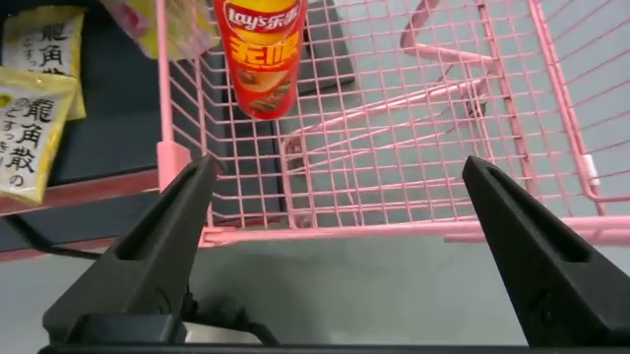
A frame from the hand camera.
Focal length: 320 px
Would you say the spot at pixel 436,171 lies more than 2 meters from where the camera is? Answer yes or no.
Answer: No
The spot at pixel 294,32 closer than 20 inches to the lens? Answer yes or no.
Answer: Yes
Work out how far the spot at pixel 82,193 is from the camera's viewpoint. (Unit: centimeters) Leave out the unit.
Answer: 49.4
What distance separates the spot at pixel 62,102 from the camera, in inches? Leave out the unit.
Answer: 18.6
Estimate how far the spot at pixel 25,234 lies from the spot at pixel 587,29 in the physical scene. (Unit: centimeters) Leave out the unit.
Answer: 176.7
